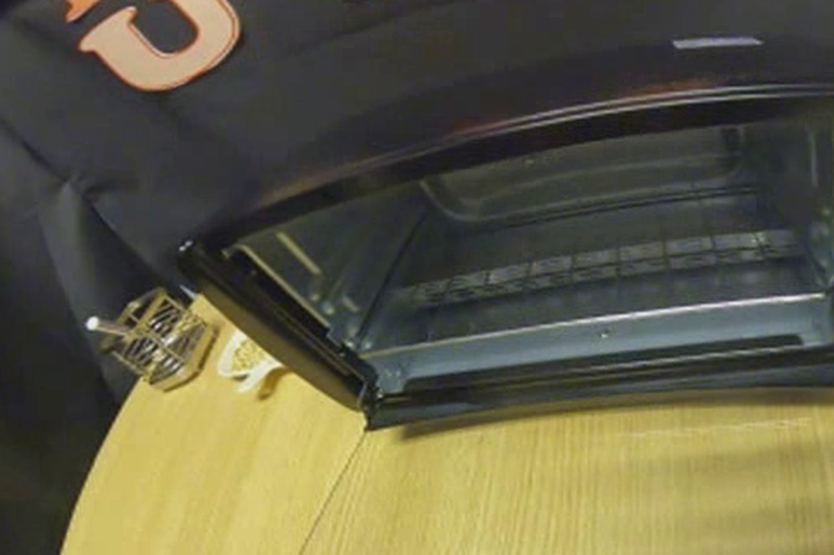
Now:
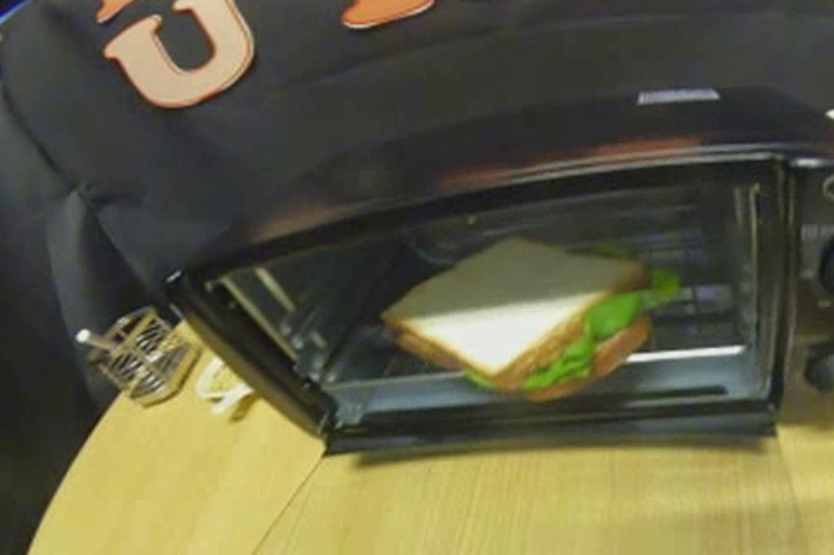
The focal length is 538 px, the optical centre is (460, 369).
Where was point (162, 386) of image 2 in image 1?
[182, 369]
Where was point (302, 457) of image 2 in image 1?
[341, 432]
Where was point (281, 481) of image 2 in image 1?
[321, 460]
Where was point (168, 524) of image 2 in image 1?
[203, 517]
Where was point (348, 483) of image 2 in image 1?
[395, 457]
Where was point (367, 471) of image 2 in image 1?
[415, 443]
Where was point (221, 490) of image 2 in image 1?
[256, 476]
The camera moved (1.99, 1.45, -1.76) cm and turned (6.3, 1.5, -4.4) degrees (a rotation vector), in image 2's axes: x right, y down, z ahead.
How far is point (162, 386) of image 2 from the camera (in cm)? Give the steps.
Same point in image 1: (182, 369)
Lens distortion: too large to triangulate
Depth by eye ≈ 58.3 cm
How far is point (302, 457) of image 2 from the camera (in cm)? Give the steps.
Same point in image 1: (341, 432)
Lens distortion: too large to triangulate
Depth by eye ≈ 41.3 cm
